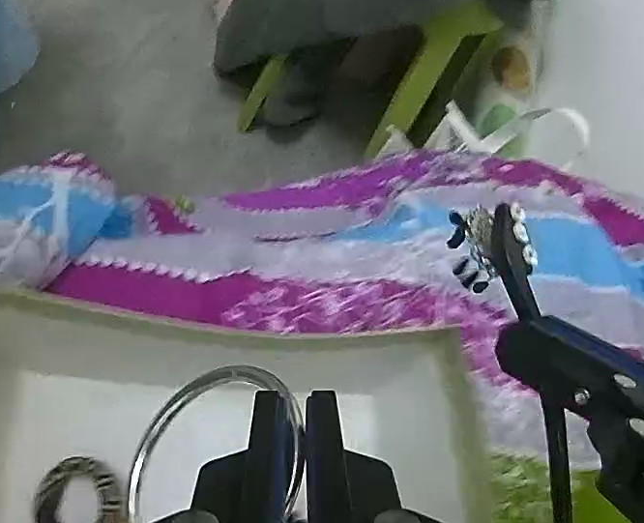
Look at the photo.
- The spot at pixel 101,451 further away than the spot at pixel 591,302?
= no
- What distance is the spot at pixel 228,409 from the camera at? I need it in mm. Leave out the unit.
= 335
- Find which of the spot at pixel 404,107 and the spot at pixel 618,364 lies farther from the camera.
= spot at pixel 404,107
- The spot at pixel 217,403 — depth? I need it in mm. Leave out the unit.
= 334
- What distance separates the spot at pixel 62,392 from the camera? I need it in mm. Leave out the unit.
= 305
